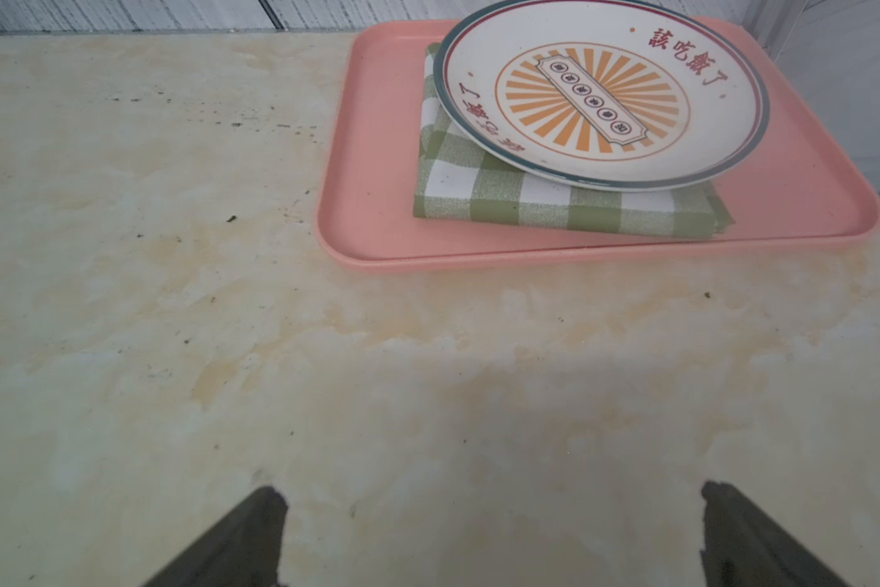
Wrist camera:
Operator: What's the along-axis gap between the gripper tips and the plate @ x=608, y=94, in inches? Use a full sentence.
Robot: To be level with the plate @ x=608, y=94, the gripper must still advance 8.1 inches.
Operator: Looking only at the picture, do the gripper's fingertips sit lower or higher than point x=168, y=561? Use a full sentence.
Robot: In the picture, the gripper's fingertips appear higher than point x=168, y=561.
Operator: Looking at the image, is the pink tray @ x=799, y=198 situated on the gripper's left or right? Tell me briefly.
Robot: The pink tray @ x=799, y=198 lies to the gripper's right.
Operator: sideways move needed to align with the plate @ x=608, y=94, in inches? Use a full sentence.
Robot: Relative to the jaws, the side-to-side position of the plate @ x=608, y=94 is 2.6 inches right.
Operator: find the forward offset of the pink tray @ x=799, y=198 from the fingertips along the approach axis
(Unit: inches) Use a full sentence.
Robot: Along the tool axis, the pink tray @ x=799, y=198 sits beyond the tool tip by 6.7 inches.
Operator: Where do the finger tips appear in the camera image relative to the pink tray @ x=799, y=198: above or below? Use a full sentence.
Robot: The finger tips appear below the pink tray @ x=799, y=198 in the camera image.
